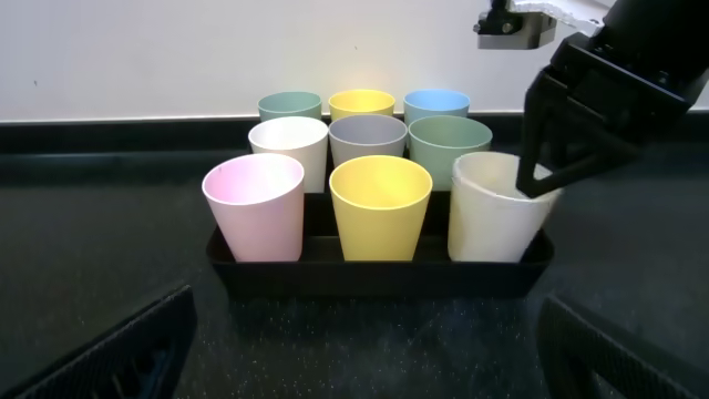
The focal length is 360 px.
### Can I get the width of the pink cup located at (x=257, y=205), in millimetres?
Just about 67 mm.

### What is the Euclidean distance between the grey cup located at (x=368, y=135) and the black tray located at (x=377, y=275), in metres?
roughly 0.162 m

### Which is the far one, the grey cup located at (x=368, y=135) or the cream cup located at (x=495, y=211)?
I'd go with the grey cup.

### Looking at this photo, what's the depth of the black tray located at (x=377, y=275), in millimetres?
Close to 265 mm.

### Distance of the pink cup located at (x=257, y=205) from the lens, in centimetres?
It's 24.1 cm away.

